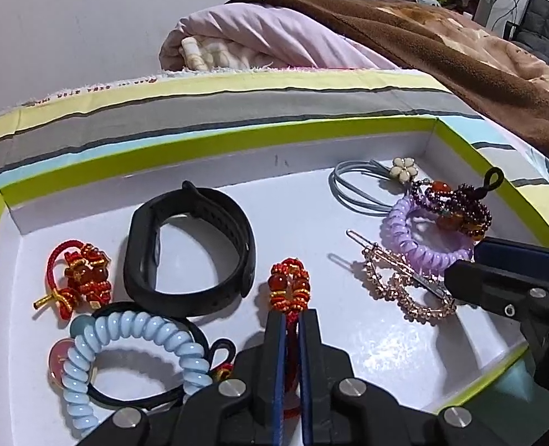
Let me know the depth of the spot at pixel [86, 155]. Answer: 201 mm
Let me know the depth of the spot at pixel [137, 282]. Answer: 120 mm
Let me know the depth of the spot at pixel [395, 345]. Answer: 129 mm
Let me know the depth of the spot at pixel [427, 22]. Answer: 709 mm
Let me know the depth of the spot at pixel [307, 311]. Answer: 114 mm
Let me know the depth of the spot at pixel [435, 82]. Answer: 344 mm
